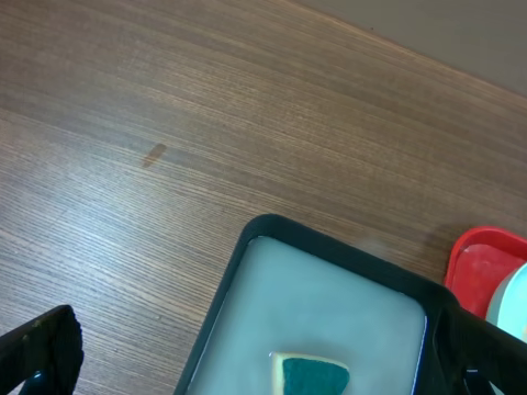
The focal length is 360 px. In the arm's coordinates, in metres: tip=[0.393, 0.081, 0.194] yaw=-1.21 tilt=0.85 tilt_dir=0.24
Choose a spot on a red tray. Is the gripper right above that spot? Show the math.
Red tray: at (491, 251)
Where the gripper would land: (222, 336)
Error right in the image ≈ 0.258 m
Error up in the image ≈ 0.078 m
Image right, in the arm's axes = (cos(yaw), sin(yaw)) = (cos(-1.21), sin(-1.21)) = (0.353, -0.936)
Image up, in the arm's axes = (-sin(yaw), cos(yaw)) = (0.936, 0.353)
Move = error right × image right + error up × image up = 0.258 × (0.353, -0.936) + 0.078 × (0.936, 0.353) = (0.164, -0.214) m
New position = tip + move = (0.393, 0.081) + (0.164, -0.214) = (0.557, -0.133) m
Length of the move = √(0.164² + (-0.214)²) = 0.270 m
Lined up (within 0.02 m)? 0.270 ≥ 0.02, so no
